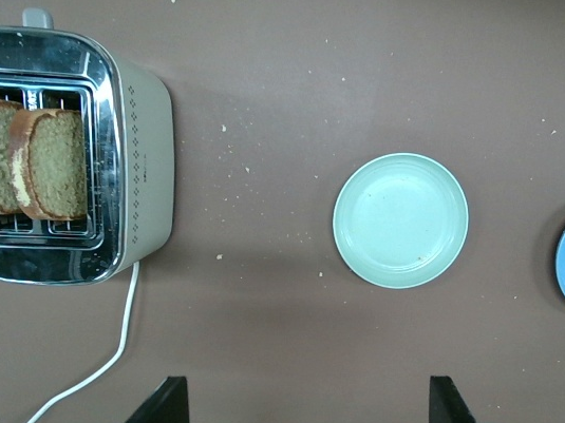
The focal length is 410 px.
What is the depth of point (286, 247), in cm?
60.7
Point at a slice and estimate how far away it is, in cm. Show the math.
Pixel: (48, 156)
Endpoints: (45, 108), (50, 218)
Span in pixels = sqrt((50 - 45)^2 + (218 - 108)^2) = 110 px
Real span: about 9.9 cm
Depth = focal length * real span / span in pixels = 410 * 9.9 / 110 = 36.9 cm
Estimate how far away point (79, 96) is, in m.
0.39
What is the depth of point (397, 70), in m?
0.58
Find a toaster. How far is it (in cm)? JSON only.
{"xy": [48, 68], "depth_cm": 37.7}
